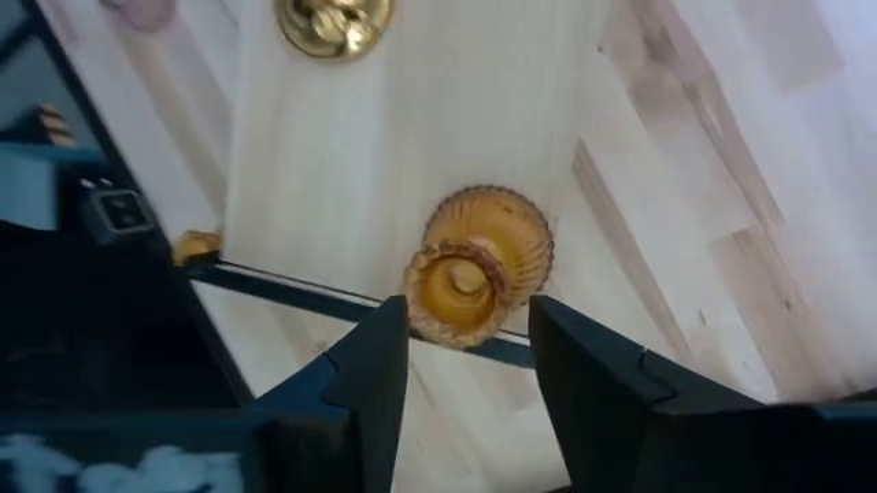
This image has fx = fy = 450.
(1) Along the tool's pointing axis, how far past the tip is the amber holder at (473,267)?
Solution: Roughly 1.9 in.
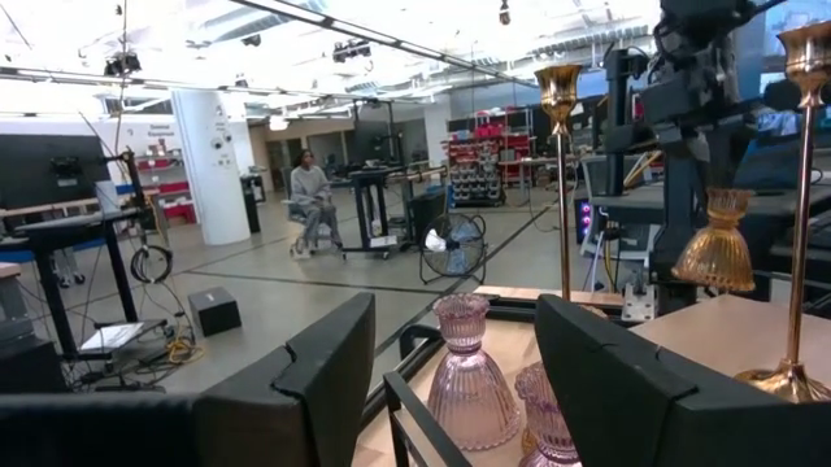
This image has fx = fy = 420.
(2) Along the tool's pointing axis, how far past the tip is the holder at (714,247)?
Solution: Roughly 10.0 in.
